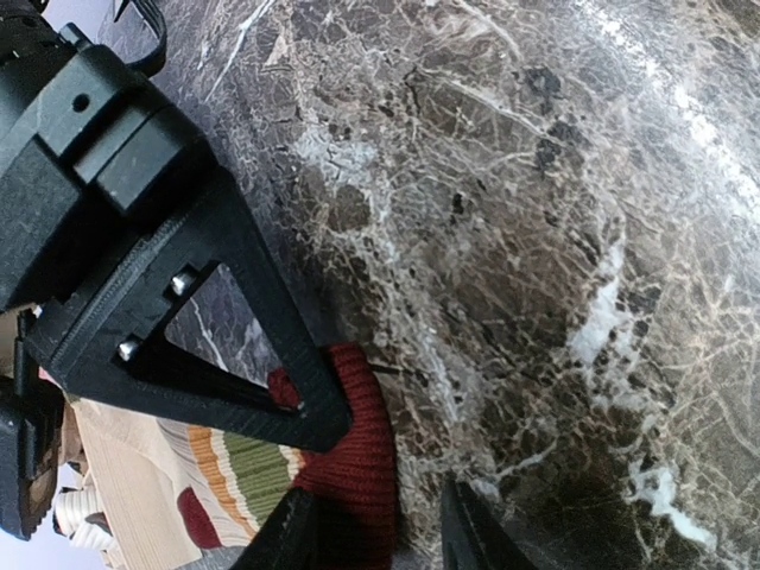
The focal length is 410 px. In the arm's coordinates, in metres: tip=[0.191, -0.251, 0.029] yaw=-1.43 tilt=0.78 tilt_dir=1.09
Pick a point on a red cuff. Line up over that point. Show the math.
Red cuff: pixel (355, 438)
Where the gripper would land: (425, 473)
Error right in the image ~ -0.018 m
Error up in the image ~ 0.011 m
Image right, in the arm's axes = (cos(yaw), sin(yaw)) = (cos(-1.43), sin(-1.43)) = (0.140, -0.990)
Image up, in the arm's axes = (-sin(yaw), cos(yaw)) = (0.990, 0.140)
Move = error right * image right + error up * image up = -0.018 * (0.140, -0.990) + 0.011 * (0.990, 0.140) = (0.008, 0.019) m
New position = tip + move = (0.191, -0.251) + (0.008, 0.019) = (0.199, -0.232) m
Length of the move = sqrt(0.008**2 + 0.019**2) = 0.021 m
Lined up before the move (within 0.02 m)? 0.021 >= 0.02, so no
